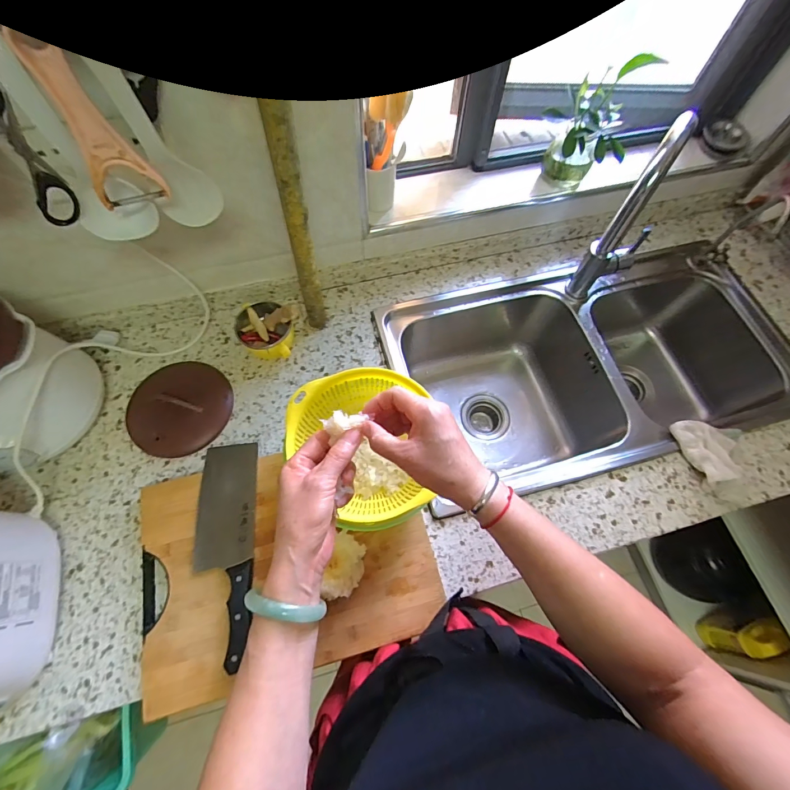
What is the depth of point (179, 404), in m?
0.627
